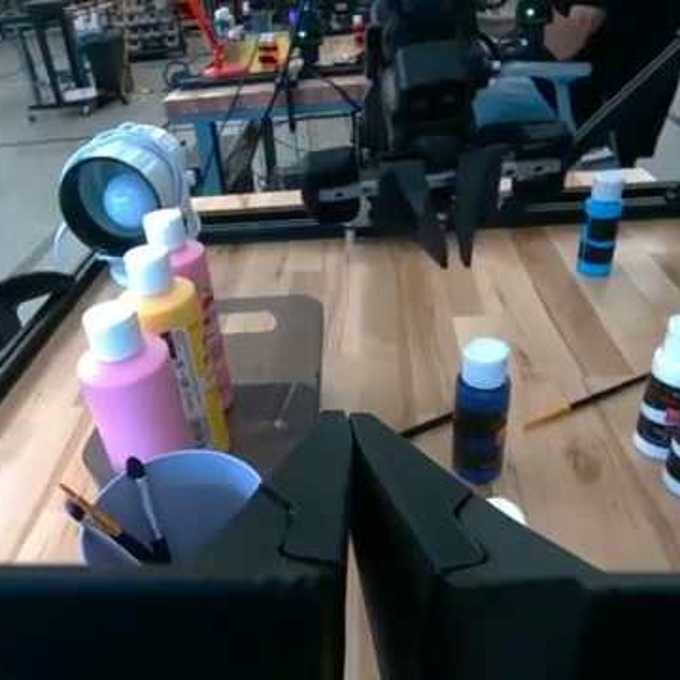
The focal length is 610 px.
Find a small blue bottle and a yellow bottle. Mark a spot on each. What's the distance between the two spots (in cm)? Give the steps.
Small blue bottle: at (484, 384), depth: about 37.1 cm
Yellow bottle: at (161, 293), depth: about 38.0 cm
Difference in the image plane: about 20.5 cm
Depth difference = 38.0 - 37.1 = 0.9 cm
Straight-line distance = sqrt(difference in the image plane^2 + depth difference^2) = sqrt(20.5^2 + 0.9^2) = 20.5 cm
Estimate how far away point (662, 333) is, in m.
0.54
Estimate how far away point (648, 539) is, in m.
0.36
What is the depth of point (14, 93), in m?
5.89
